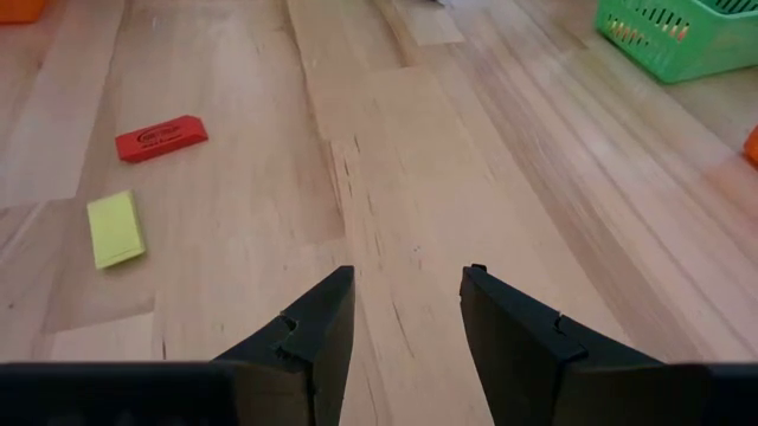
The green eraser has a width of 2.2 cm.
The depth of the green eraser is 19.2 cm.
